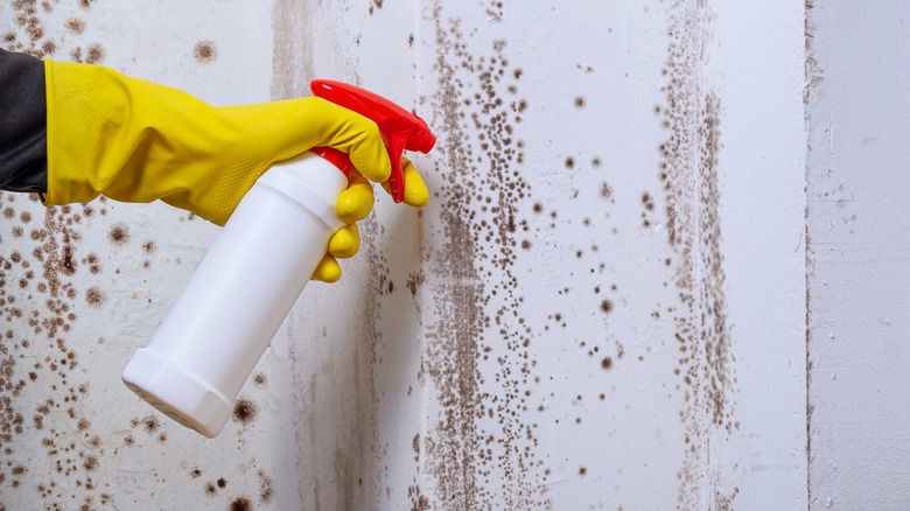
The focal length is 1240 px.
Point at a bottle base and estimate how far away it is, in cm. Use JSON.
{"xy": [176, 393], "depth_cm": 81.5}
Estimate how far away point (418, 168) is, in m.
0.940
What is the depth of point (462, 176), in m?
0.922
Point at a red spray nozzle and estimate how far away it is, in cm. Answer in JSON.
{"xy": [387, 123], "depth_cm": 89.4}
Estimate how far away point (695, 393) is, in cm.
95.8
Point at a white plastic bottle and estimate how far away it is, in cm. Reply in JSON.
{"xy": [259, 272], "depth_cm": 83.8}
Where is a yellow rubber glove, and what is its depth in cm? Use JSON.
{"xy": [195, 145], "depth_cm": 86.7}
